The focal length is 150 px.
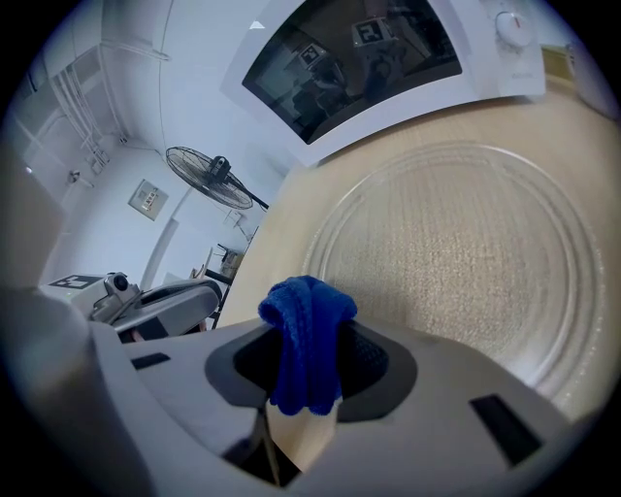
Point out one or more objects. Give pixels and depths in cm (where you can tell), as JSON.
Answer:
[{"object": "plate", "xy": [456, 243]}, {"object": "bunched blue cloth", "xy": [305, 343], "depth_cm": 7.5}]

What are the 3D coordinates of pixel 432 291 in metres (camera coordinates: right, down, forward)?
(0.076, 0.031, 0.077)

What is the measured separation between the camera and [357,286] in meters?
0.116

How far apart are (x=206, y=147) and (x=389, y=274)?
2.142 metres

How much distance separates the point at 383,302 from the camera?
3.77 inches

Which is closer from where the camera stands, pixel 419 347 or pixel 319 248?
pixel 419 347

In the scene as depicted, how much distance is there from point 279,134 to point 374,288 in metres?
0.306

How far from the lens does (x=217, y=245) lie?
7.216ft

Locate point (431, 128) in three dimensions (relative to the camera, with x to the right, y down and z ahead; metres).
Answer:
(0.157, -0.153, 0.133)

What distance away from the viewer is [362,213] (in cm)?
15.2

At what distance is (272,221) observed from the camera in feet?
1.108

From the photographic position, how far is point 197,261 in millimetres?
2040

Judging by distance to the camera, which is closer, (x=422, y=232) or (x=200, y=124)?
(x=422, y=232)

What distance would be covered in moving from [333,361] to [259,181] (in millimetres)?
1951

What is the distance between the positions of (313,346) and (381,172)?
0.623 ft

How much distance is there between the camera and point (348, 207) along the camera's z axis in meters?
0.172

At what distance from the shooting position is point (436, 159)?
4.45 inches
